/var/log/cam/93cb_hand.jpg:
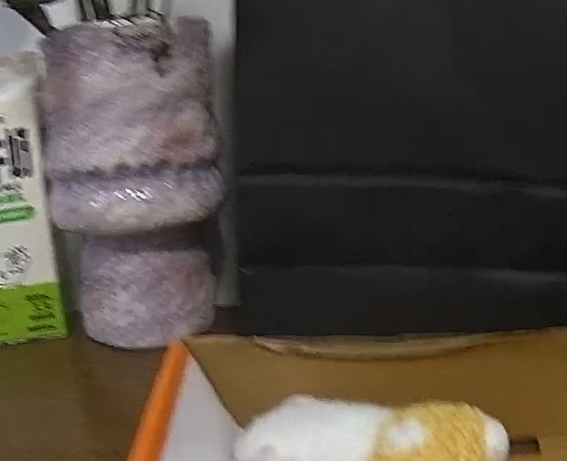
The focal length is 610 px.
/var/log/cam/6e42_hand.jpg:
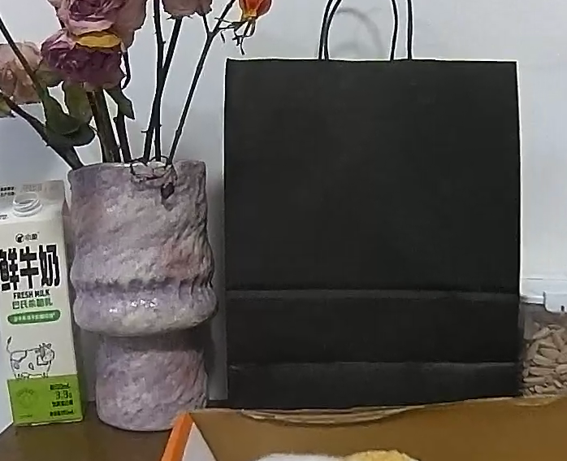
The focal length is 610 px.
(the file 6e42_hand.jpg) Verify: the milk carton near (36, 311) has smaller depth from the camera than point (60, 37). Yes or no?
No.
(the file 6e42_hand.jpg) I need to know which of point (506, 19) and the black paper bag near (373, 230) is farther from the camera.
Given point (506, 19) and the black paper bag near (373, 230), the farther one from the lens is point (506, 19).
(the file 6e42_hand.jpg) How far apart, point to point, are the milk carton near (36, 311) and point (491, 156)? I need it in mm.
Between the milk carton near (36, 311) and point (491, 156), the distance is 434 millimeters.
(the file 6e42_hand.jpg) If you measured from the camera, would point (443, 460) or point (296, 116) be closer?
Between point (296, 116) and point (443, 460), the nearer to the camera turns out to be point (443, 460).
